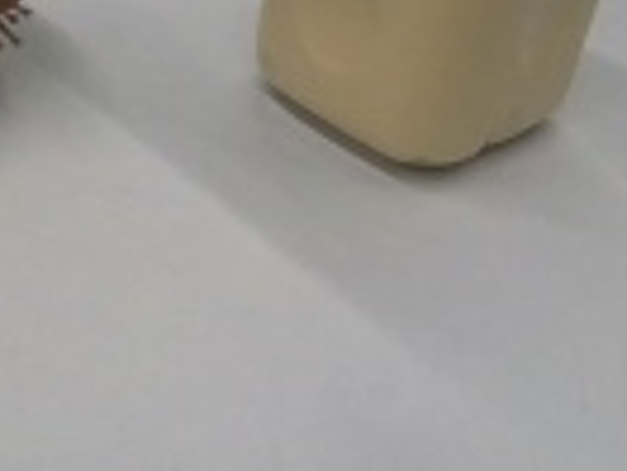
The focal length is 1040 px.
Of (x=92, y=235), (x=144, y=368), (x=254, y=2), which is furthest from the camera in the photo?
(x=254, y=2)

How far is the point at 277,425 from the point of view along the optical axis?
228 mm

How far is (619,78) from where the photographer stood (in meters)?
0.383

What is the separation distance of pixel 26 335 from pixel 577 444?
12.4 centimetres

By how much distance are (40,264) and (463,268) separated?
0.110 metres

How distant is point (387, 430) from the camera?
0.231 meters

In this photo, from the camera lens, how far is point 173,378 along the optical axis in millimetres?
233

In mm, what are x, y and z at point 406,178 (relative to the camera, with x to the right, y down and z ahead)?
(26, -17, 310)

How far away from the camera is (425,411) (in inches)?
9.38

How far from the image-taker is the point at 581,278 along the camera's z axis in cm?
28.4

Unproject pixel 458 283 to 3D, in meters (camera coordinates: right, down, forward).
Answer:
(0.036, 0.011, 0.275)

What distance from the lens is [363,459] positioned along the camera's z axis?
0.224 meters

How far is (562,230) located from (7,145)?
16.0 cm

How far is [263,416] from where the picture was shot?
22.9 cm

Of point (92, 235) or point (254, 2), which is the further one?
point (254, 2)

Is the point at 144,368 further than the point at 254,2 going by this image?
No

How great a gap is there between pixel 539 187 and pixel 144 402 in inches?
5.72

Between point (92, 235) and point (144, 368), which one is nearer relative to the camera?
point (144, 368)

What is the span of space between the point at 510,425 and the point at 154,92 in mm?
156

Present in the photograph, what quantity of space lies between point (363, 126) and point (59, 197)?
90 mm

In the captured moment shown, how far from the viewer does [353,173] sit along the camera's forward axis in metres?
0.307

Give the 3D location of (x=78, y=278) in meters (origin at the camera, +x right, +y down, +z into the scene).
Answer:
(-0.058, 0.011, 0.254)

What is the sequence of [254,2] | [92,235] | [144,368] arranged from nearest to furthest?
[144,368]
[92,235]
[254,2]
